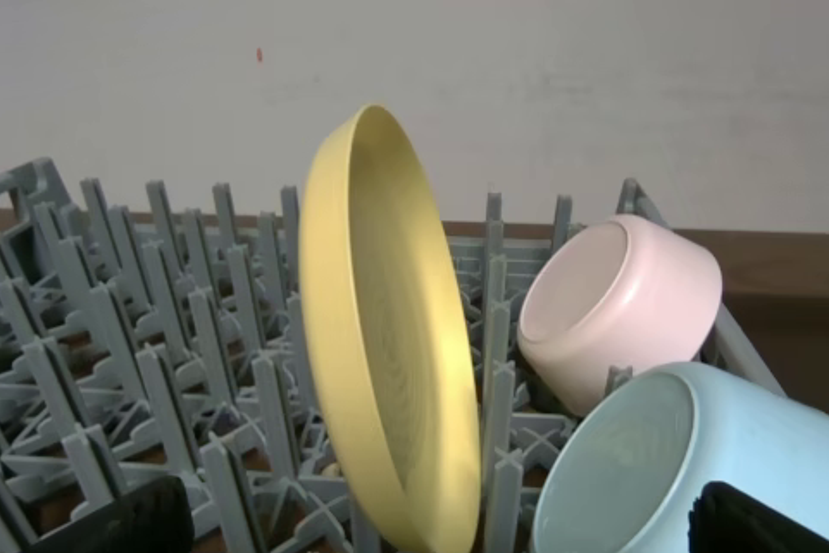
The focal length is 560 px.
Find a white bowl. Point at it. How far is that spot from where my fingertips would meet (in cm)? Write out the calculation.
Where the fingertips would meet: pixel (438, 508), depth ~ 9.5 cm
White bowl: pixel (621, 310), depth ~ 26.9 cm
Forward = object depth - fingertip depth = 26.9 - 9.5 = 17.4 cm
Right of the fingertips ~ 8.6 cm
Down from the fingertips ~ -3.4 cm
Distance = sqrt(forward**2 + right**2 + down**2) = sqrt(17.4**2 + 8.6**2 + (-3.4)**2) = 19.7 cm
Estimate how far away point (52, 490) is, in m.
0.284
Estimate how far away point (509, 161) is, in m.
0.580
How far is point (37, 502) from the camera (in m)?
0.281
